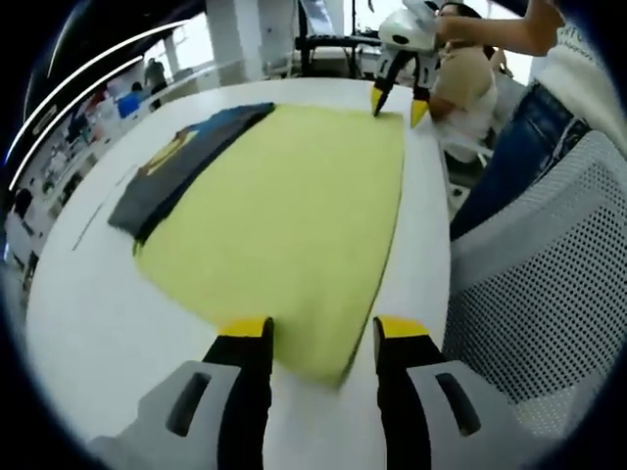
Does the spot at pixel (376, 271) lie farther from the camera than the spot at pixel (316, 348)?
yes
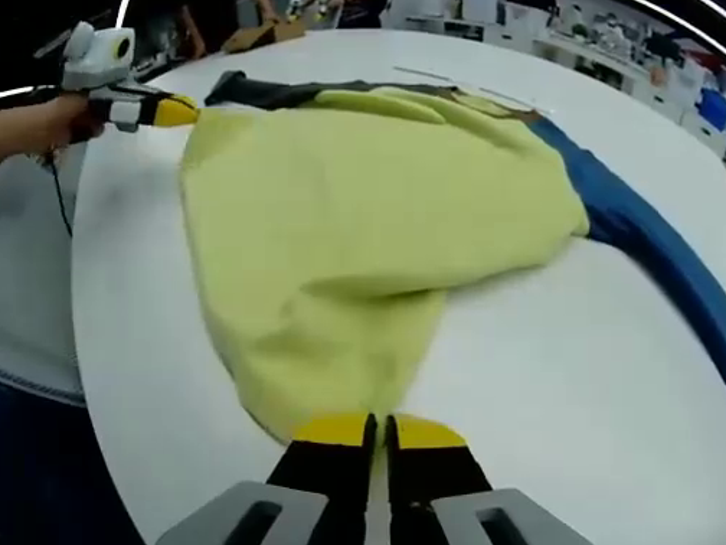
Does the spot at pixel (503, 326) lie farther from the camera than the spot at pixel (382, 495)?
yes
